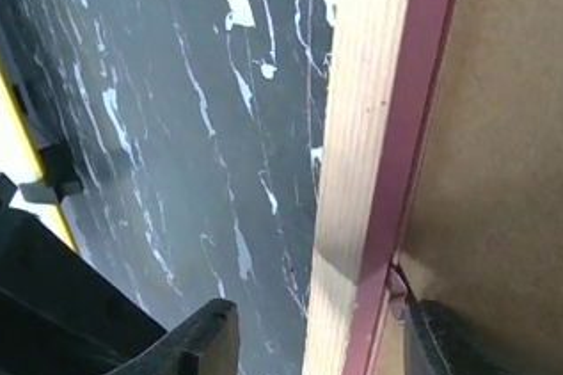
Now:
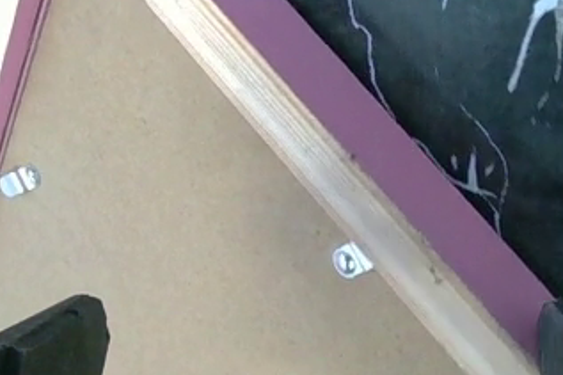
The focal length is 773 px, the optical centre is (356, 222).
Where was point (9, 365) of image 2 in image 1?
on the gripper
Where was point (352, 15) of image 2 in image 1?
out of view
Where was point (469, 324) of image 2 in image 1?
out of view
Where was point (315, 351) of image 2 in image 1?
out of view
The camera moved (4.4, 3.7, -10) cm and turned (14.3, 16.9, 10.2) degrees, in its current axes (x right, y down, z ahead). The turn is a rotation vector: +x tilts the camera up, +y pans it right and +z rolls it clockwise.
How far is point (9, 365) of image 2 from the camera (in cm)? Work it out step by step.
In image 1: it moves with the camera, so can't triangulate
Depth: about 10.9 cm
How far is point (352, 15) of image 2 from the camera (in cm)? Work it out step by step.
In image 1: out of view, so can't triangulate
Depth: about 16.9 cm
